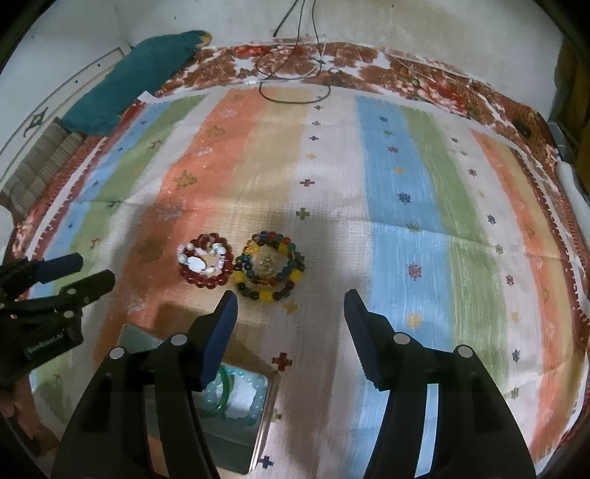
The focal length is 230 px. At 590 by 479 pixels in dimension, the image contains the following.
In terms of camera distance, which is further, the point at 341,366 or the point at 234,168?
the point at 234,168

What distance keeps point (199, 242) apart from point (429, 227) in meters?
0.302

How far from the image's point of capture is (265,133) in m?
0.375

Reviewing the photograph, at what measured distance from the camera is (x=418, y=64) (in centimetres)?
52.8

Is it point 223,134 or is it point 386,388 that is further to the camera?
point 223,134

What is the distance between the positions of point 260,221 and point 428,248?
218 millimetres

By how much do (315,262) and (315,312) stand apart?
5.7 cm

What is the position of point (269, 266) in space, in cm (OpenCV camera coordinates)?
(-2.8, 2.8, 25.3)

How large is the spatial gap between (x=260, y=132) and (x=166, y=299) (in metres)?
0.318

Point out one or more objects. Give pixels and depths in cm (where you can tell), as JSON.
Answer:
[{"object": "red bracelet", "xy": [207, 264]}, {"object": "green bangle", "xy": [225, 391]}, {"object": "open box", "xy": [266, 413], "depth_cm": 16.9}, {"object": "striped cloth", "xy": [402, 177], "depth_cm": 31.9}, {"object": "pale turquoise bead bracelet", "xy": [254, 383]}, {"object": "multicolour bracelet", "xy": [271, 271]}]

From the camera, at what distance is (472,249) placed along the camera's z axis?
254 mm

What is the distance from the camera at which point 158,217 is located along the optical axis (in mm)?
284

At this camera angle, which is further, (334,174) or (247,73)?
(247,73)

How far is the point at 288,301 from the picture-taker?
0.232m

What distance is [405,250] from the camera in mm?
253

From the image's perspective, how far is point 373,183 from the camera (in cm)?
31.0

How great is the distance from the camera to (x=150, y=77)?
1.650 feet

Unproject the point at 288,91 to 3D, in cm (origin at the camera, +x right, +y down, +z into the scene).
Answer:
(-1.5, -36.3, 46.5)
